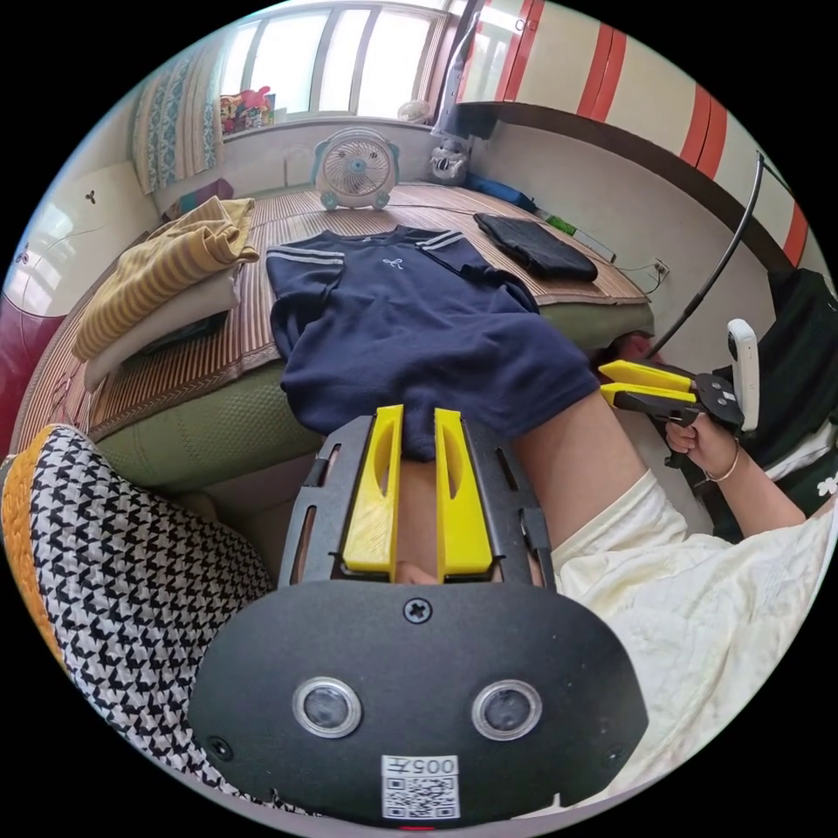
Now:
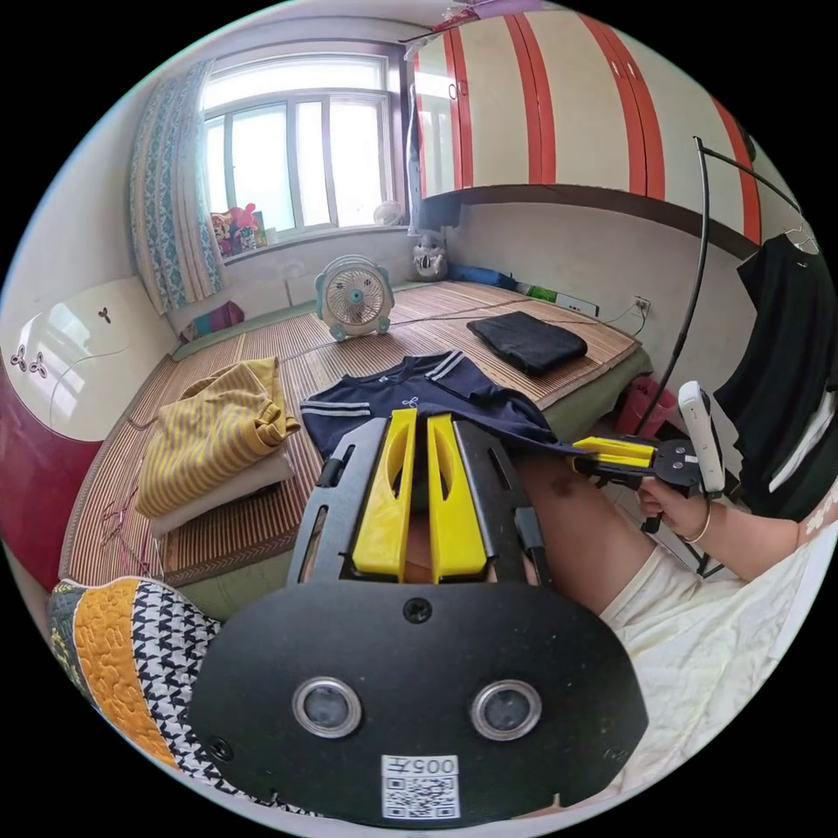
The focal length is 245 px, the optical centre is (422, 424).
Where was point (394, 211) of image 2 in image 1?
[421, 111]
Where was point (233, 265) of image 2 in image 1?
[232, 143]
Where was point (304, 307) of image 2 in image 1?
[299, 187]
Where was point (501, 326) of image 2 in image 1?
[511, 227]
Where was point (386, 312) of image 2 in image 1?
[387, 188]
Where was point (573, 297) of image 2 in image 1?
[592, 238]
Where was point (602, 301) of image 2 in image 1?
[621, 251]
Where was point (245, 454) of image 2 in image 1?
[189, 269]
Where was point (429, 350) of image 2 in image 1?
[426, 227]
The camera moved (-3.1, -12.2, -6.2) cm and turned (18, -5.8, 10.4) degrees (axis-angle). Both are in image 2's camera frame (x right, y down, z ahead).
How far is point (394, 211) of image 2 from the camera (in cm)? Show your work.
Match in image 1: (421, 111)
Lens distortion: too large to triangulate
Estimated depth ≈ 159.0 cm
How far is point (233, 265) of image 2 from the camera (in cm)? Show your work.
Match in image 1: (232, 143)
Lens distortion: too large to triangulate
Estimated depth ≈ 118.8 cm
